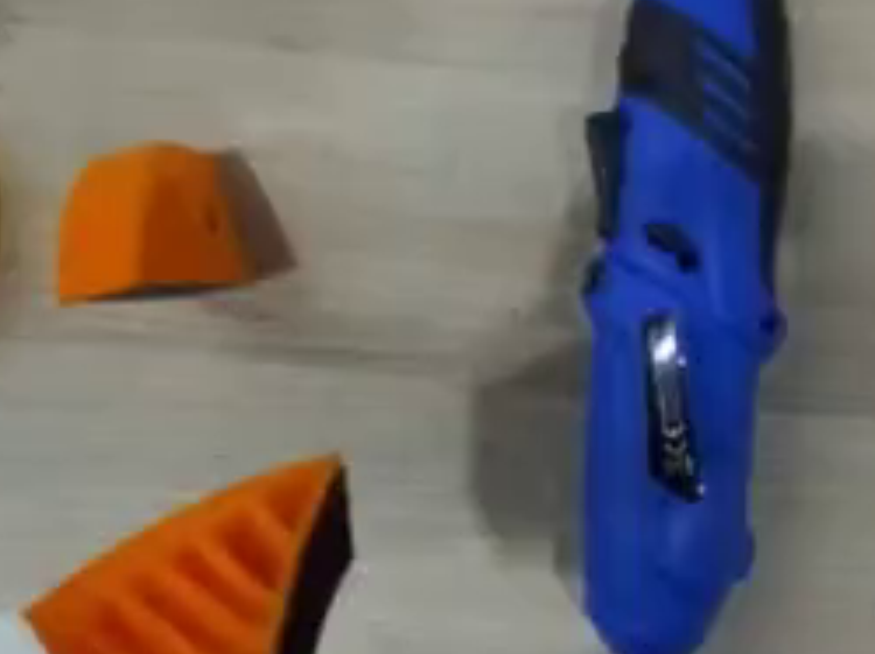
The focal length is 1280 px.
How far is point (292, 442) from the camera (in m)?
0.387
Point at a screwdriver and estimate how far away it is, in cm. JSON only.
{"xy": [677, 313], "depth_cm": 33.9}
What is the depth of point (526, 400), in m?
0.385
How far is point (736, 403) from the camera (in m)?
0.348
